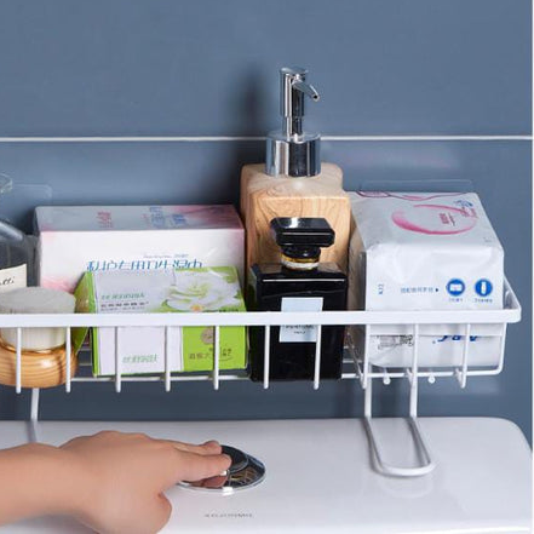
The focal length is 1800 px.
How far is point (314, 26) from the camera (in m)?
1.260
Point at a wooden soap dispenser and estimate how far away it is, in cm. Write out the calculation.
Location: (292, 182)
Edges: (275, 262), (294, 68)
Size in pixels = sqrt((294 - 275)^2 + (262 - 68)^2) = 195 px
Actual size: about 13.2 cm
Distance from the camera = focal length * actual size / size in pixels = 1800 * 13.2 / 195 = 121.8 cm
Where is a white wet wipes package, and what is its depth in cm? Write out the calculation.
Location: (425, 273)
Edges: (398, 193), (455, 365)
Size in pixels = sqrt((455 - 398)^2 + (365 - 193)^2) = 181 px
Actual size: about 12.0 cm
Distance from the camera = focal length * actual size / size in pixels = 1800 * 12.0 / 181 = 119.3 cm
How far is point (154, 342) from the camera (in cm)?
118.4
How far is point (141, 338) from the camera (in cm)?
118.4
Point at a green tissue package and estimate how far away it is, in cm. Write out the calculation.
Location: (164, 300)
Edges: (76, 310), (243, 327)
Size in pixels = sqrt((243 - 76)^2 + (327 - 310)^2) = 168 px
Actual size: about 11.1 cm
Distance from the camera = focal length * actual size / size in pixels = 1800 * 11.1 / 168 = 118.9 cm
